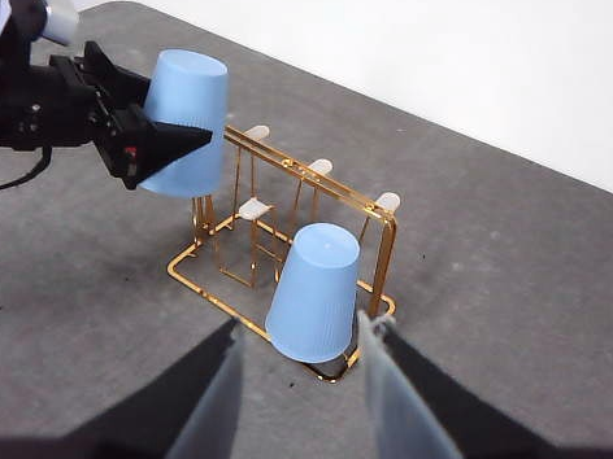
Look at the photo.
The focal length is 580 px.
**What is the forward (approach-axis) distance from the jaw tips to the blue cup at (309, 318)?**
About 31.7 cm

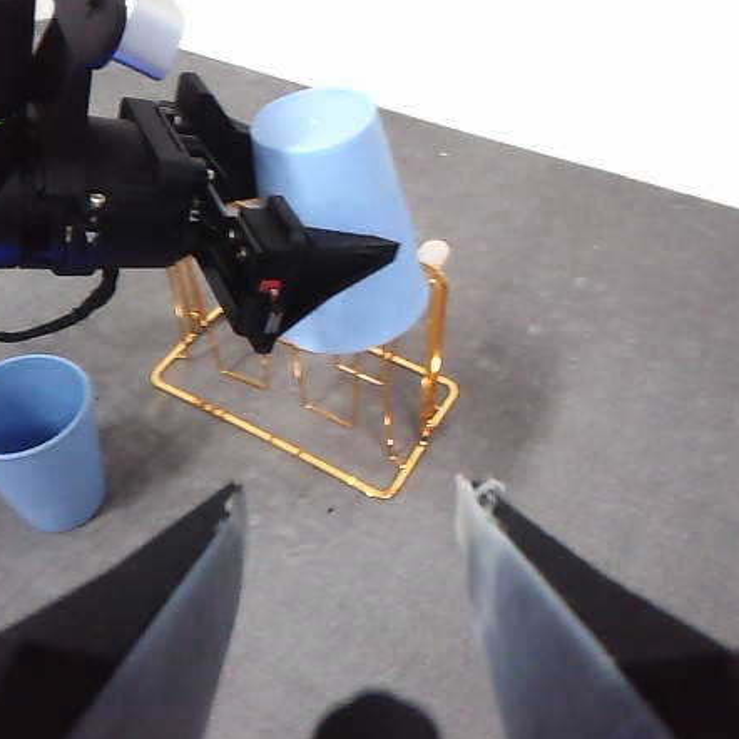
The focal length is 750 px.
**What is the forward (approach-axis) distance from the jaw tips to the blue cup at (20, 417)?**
About 34.8 cm

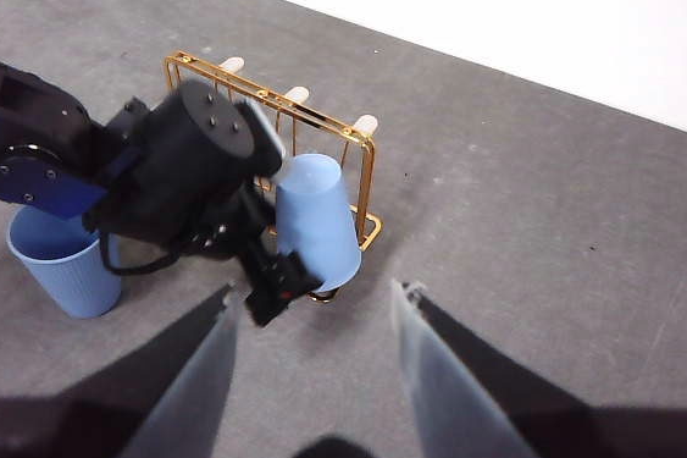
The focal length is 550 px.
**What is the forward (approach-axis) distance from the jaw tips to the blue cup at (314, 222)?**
About 26.9 cm

